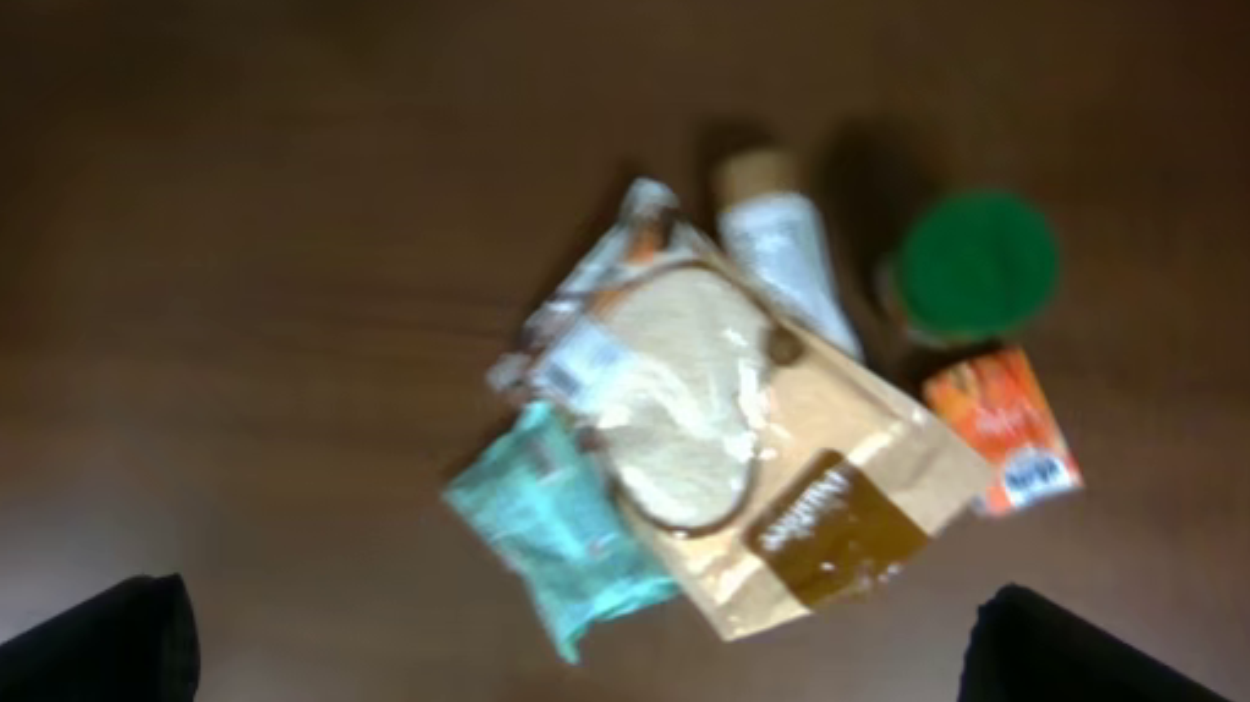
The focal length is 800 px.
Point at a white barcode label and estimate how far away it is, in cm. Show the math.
Location: (588, 360)
Opposite edges: (557, 400), (607, 333)
Size in pixels = √((607 − 557)² + (400 − 333)²) = 84 px
Real size ≈ 4.9 cm
Distance = focal length × real size ÷ size in pixels = 800 × 4.9 ÷ 84 = 46.7 cm
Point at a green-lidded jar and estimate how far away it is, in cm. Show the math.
Location: (969, 277)
Opposite edges: (926, 213), (1016, 326)
Size in pixels = √((1016 − 926)² + (326 − 213)²) = 144 px
Real size ≈ 6.5 cm
Distance = focal length × real size ÷ size in pixels = 800 × 6.5 ÷ 144 = 36.1 cm
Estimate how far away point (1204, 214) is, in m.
0.42
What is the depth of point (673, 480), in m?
0.43
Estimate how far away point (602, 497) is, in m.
0.44
